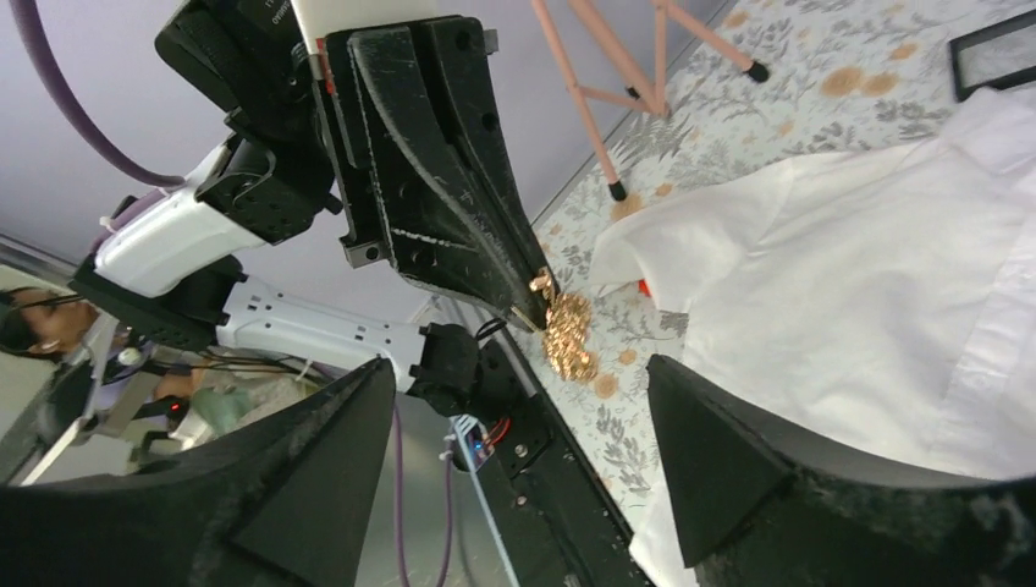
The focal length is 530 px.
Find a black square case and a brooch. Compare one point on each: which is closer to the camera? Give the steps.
Black square case: at (995, 55), depth ≈ 44.8 cm
Brooch: at (566, 336), depth ≈ 17.5 cm
Comparison: 17.5 < 44.8
Closer: brooch
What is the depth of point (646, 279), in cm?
52.4
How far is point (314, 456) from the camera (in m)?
0.09
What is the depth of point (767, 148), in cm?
57.2
